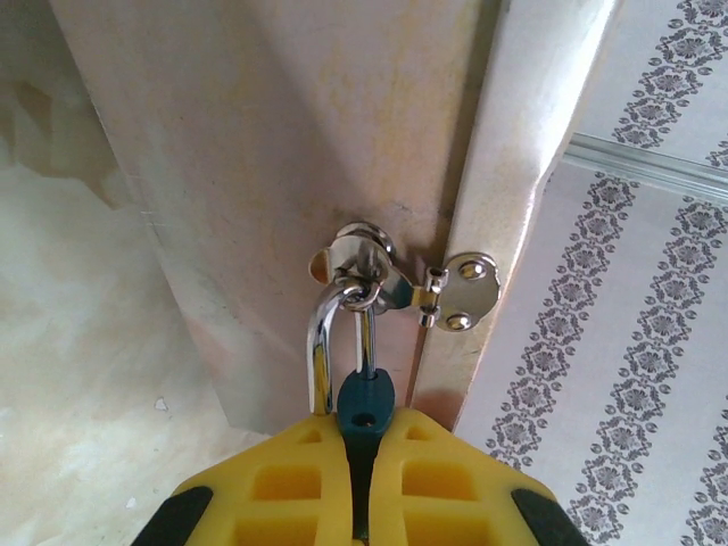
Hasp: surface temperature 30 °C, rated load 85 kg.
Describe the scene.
A yellow gripper is in front of a shiny metal latch fitted to a pale, worn surface. A curved metal shackle hangs through the latch. On the right is a light wall covering with dark floral stripes.
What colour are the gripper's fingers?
The gripper's fingers are yellow.
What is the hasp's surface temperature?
30 °C
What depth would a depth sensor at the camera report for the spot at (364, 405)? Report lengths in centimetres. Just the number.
8.3
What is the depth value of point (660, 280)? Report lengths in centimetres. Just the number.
68.4
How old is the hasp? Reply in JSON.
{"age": null, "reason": "can't tell from the photo"}
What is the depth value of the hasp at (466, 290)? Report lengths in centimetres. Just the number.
8.6
